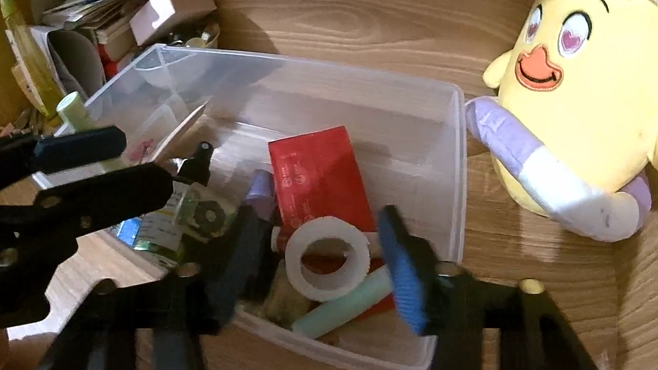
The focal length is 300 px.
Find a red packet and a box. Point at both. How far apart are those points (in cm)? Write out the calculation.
Red packet: pixel (316, 171), depth ≈ 18.7 cm
Box: pixel (173, 5), depth ≈ 23.9 cm
Gap in the image plane ≈ 20.4 cm
Depth gap = 23.9 - 18.7 = 5.2 cm
Total distance = √(gap in the image plane² + depth gap²) = √(20.4² + 5.2²) = 21.1 cm
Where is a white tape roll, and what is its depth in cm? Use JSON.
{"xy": [321, 287], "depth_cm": 11.9}
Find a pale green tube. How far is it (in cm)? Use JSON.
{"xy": [334, 313], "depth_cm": 12.4}
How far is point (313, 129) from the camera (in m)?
0.236
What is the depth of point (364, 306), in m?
0.128
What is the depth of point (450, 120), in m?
0.164
